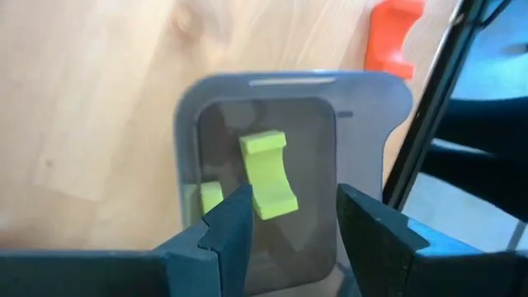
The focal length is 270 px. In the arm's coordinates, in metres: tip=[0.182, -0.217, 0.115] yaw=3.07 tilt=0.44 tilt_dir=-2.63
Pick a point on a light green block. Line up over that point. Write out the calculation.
Light green block: pixel (262, 144)
Going straight down, the gripper lands at: (225, 160)
Gap right in the image ≈ 0.021 m
Gap up in the image ≈ 0.014 m
Image right, in the arm's axes = (cos(yaw), sin(yaw)) = (cos(3.07), sin(3.07)) = (-0.997, 0.072)
Image up, in the arm's axes = (-sin(yaw), cos(yaw)) = (-0.072, -0.997)
Move = gap right × image right + gap up × image up = 0.021 × (-0.997, 0.072) + 0.014 × (-0.072, -0.997) = (-0.022, -0.012) m
New position = tip + move = (0.182, -0.217) + (-0.022, -0.012) = (0.160, -0.229) m
Length of the move = √((-0.022)² + (-0.012)²) = 0.025 m
Lined up to begin with (within 0.02 m)? 0.025 ≥ 0.02, so no
